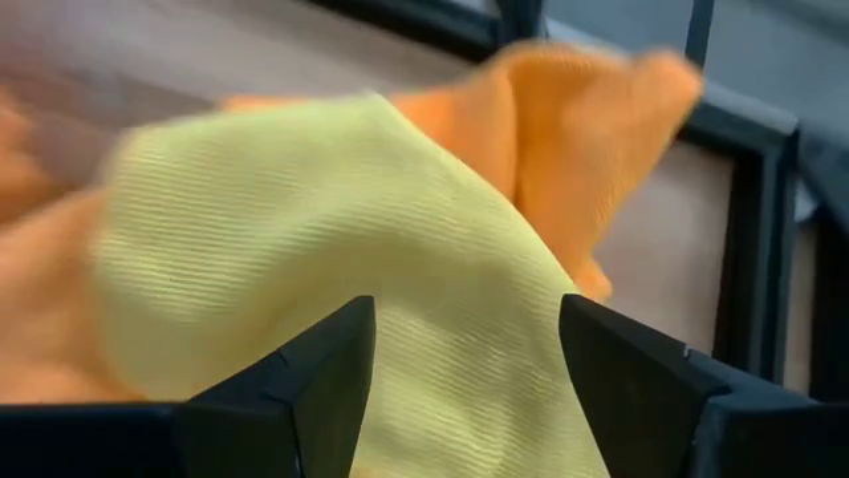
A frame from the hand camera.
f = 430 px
the orange microfiber towel at pixel (561, 120) sideways correction (mm; count left as positive): -37
the yellow cloth at pixel (293, 207) sideways correction (mm; use signs: + is left): 55
up/down move to align with the orange microfiber towel at pixel (561, 120) (tool frame) (mm; use signs: + is up): 42
TCP to the orange microfiber towel at pixel (561, 120) along tool axis (mm): 66
the yellow cloth at pixel (293, 207) along-axis offset from the jaw tips (mm): 38
